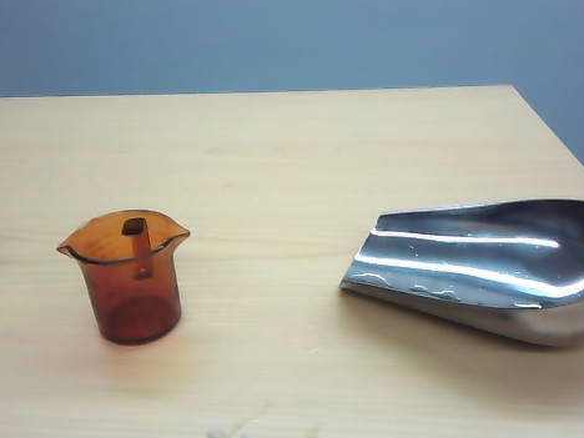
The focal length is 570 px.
> How distant is the cup at (130, 276) from the metal scoop at (503, 267)?
8.7 inches.
> Out of the metal scoop at (503, 267) and point (345, 79), which one is the farther away?
Point (345, 79).
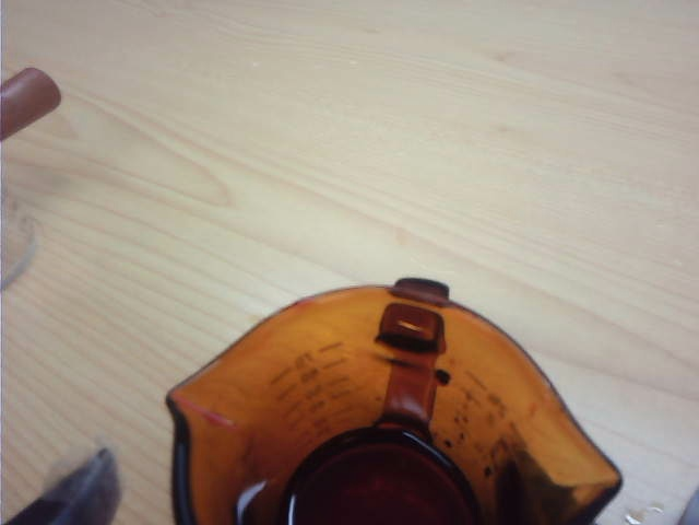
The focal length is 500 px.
> How distant is point (364, 213) from point (641, 97)?
6.7 inches.
> Out of point (386, 26) and point (185, 419), which one is the farther away?
Point (386, 26).
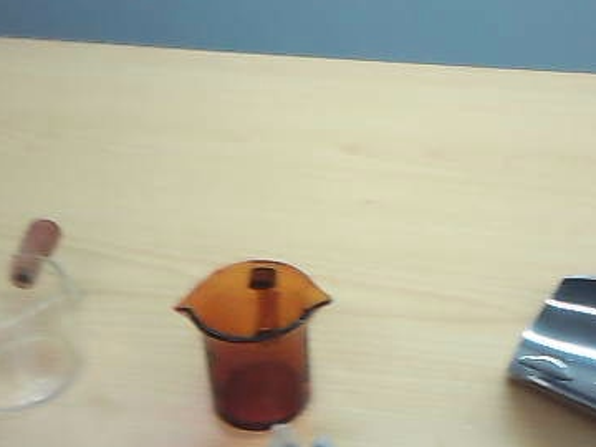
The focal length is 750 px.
> How distant is point (504, 383) from the amber cup at (252, 341)?
5.4 inches.
> Out of point (141, 33) and the amber cup at (252, 341), which one is the farther away?
Point (141, 33).
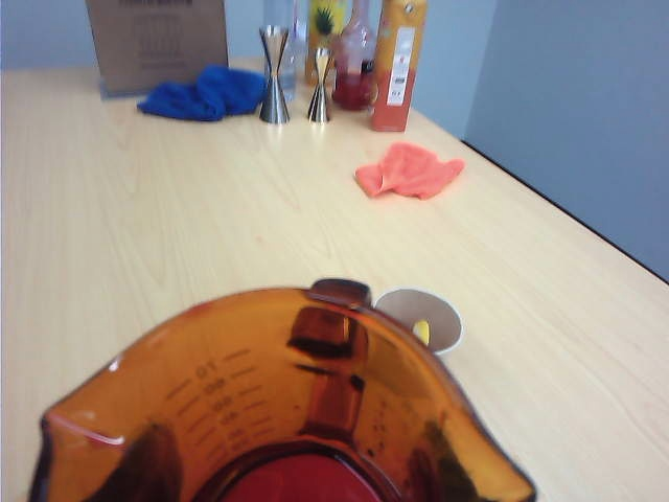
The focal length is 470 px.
> How distant is point (507, 275) from point (215, 279)?
13.9 inches.
> Out of point (353, 233) and point (199, 127), which one is the farther away?
Point (199, 127).
